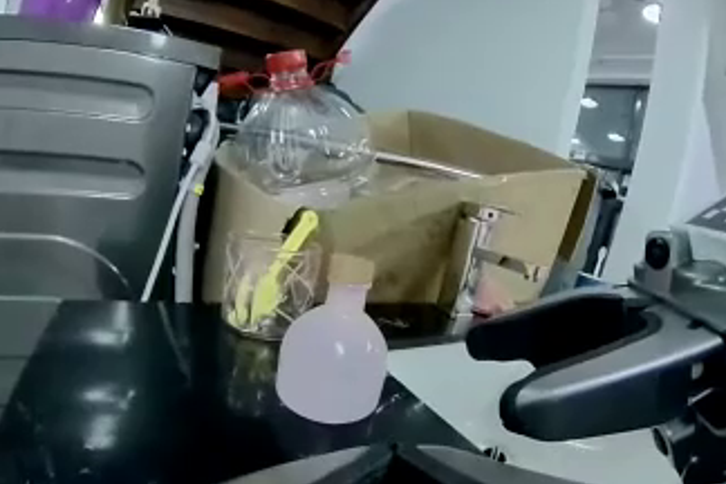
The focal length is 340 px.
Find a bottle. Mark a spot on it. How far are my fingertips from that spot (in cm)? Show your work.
Where the fingertips would meet: pixel (410, 428), depth: about 11.0 cm
Bottle: pixel (332, 361), depth: about 20.8 cm
Forward = object depth - fingertip depth = 20.8 - 11.0 = 9.8 cm
Right of the fingertips: about -4.2 cm
Down from the fingertips: about 0.3 cm
Straight-line distance = sqrt(forward^2 + right^2 + down^2) = sqrt(9.8^2 + (-4.2)^2 + 0.3^2) = 10.7 cm
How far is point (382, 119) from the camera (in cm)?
93.5
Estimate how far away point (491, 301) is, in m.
0.567
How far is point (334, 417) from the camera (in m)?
0.211
